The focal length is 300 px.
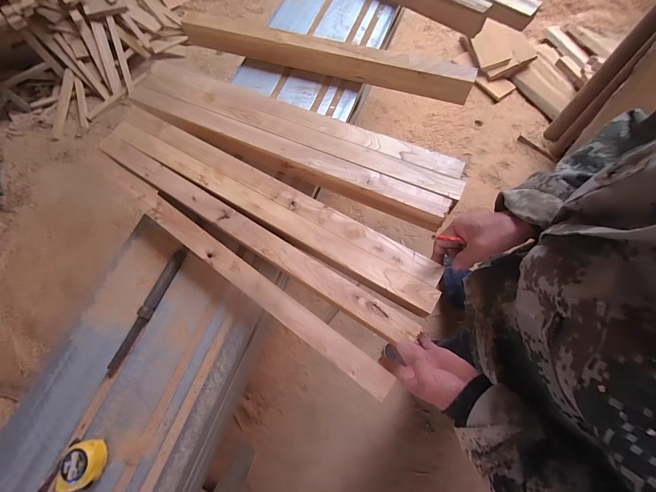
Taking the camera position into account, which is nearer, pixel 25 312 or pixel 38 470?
pixel 38 470

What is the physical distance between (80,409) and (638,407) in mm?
686

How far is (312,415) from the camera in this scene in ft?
4.094

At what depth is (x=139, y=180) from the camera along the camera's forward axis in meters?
0.560

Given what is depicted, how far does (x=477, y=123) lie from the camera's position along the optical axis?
1.706 m

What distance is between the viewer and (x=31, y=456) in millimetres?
466

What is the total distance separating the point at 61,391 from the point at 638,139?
894mm

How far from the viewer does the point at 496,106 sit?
172.5 cm

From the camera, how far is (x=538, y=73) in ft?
5.457

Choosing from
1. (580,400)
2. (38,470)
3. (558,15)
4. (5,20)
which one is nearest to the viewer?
(580,400)

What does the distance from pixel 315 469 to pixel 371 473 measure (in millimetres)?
221

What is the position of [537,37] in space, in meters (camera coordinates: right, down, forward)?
(1.283, -1.277, 1.832)

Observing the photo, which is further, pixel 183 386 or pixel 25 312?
pixel 25 312

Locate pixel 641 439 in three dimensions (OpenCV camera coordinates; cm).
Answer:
(17.6, 10.9, 16.8)

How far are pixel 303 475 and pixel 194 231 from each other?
1118 millimetres

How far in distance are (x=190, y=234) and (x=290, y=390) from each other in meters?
1.009

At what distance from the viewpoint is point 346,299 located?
0.459 metres

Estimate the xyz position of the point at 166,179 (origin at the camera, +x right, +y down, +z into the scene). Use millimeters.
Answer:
(-304, -124, 561)

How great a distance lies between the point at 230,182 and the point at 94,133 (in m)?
1.972

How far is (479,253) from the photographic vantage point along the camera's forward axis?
0.430m

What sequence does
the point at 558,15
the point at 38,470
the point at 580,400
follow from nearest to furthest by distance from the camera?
the point at 580,400 → the point at 38,470 → the point at 558,15

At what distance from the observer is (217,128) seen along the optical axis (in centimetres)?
59.7

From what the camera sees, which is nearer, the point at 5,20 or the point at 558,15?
the point at 5,20
